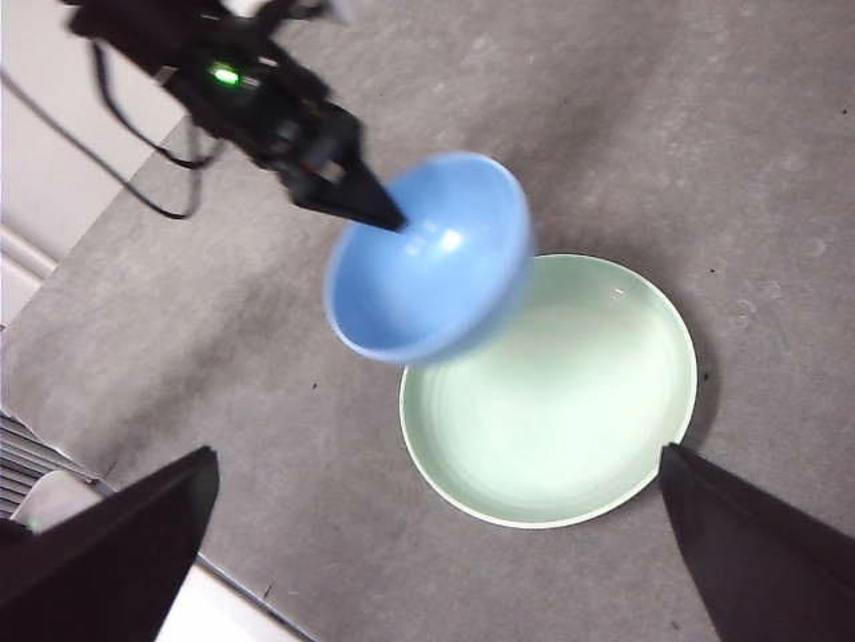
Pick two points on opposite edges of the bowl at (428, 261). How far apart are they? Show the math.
Actual size ≈ 14.0 cm
Opposite edges: (350, 347), (516, 181)
Size in the image = √((516 − 350)² + (347 − 181)²) = 235 px
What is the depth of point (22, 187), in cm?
126.5
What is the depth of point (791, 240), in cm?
41.0
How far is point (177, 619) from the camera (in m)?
0.434
